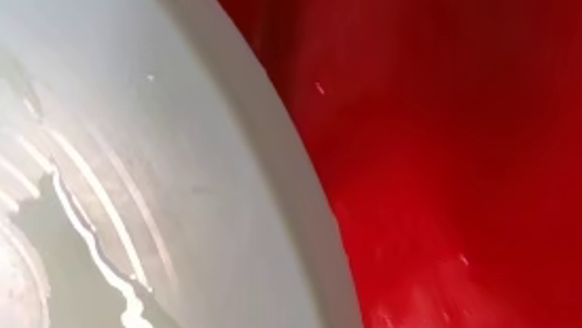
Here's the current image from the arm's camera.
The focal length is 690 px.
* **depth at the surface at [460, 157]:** 198 mm
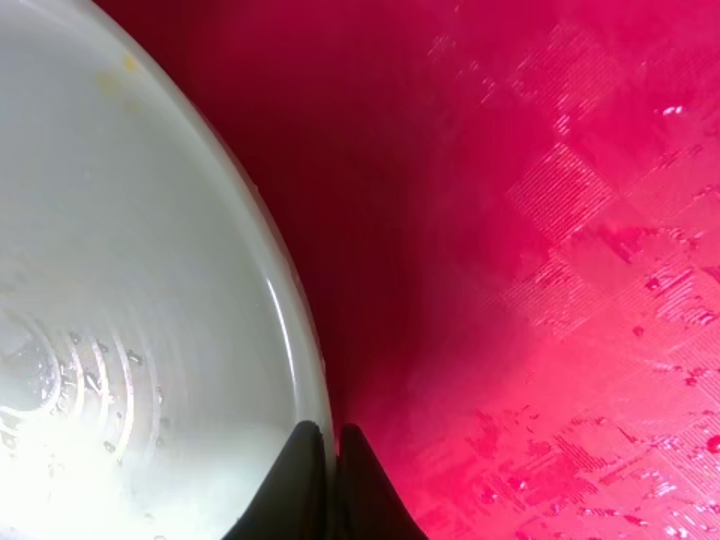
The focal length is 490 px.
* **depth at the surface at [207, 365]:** 102 mm
